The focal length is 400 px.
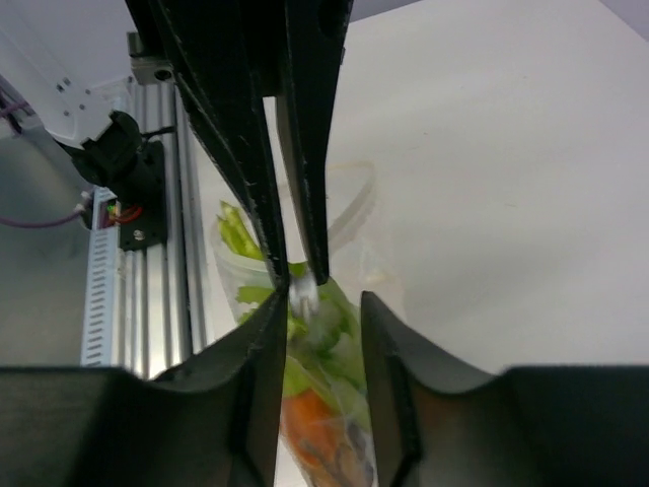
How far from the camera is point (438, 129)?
0.568 metres

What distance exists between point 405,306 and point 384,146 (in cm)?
24.4

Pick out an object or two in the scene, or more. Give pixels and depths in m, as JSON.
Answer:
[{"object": "leek", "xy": [239, 241], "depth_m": 0.168}]

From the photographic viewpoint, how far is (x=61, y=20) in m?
0.655

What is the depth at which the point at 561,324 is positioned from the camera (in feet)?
1.344

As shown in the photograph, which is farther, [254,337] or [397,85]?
[397,85]

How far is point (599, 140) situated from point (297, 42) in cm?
55.4

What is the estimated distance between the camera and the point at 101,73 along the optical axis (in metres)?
0.748

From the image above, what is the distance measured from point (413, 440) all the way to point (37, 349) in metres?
0.601

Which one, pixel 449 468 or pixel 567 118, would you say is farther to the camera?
pixel 567 118

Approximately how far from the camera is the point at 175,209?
1.887ft

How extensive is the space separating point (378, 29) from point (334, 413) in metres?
0.719

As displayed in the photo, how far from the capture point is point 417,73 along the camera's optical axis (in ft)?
2.075

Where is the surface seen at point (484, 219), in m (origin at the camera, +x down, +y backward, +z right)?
(-0.034, -0.484, 0.190)

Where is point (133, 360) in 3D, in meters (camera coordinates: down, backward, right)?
(0.134, -0.470, -0.233)

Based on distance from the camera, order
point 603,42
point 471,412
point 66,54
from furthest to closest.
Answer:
1. point 66,54
2. point 603,42
3. point 471,412

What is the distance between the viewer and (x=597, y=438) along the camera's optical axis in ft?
0.100

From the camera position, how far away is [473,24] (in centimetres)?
66.8
